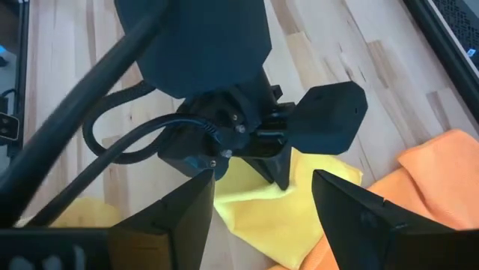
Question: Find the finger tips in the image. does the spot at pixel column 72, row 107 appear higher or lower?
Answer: In the image, the spot at pixel column 72, row 107 appears higher than the finger tips.

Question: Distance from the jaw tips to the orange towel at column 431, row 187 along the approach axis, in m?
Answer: 0.176 metres.

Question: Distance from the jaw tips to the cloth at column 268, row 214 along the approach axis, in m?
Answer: 0.183 metres.

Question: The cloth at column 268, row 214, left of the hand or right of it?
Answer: For the cloth at column 268, row 214, it's right.

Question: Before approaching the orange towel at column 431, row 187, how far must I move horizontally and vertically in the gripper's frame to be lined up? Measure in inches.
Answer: You'd move 9.4 inches to the right and 4.6 inches down.

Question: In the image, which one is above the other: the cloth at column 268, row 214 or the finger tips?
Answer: The finger tips appear above the cloth at column 268, row 214 in the image.

